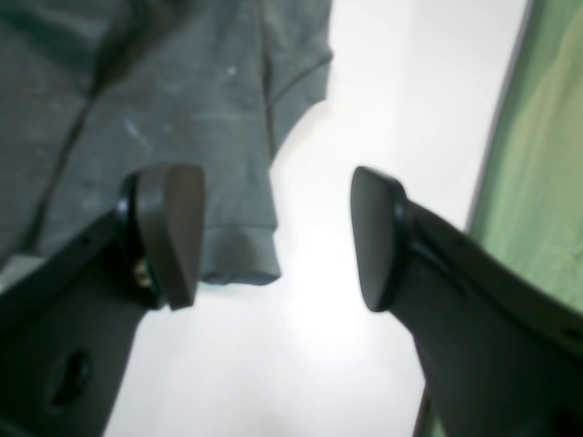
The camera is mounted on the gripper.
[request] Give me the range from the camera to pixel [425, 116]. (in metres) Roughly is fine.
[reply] Around 0.23 metres.
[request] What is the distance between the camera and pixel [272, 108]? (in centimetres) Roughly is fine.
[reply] Around 19 centimetres.
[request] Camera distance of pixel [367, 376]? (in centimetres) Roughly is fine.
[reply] Around 24 centimetres.
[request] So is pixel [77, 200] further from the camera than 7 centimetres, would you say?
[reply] Yes.
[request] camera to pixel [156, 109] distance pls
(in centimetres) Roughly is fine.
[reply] Around 16 centimetres.
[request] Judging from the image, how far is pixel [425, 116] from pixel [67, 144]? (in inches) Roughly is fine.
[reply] Around 8 inches.
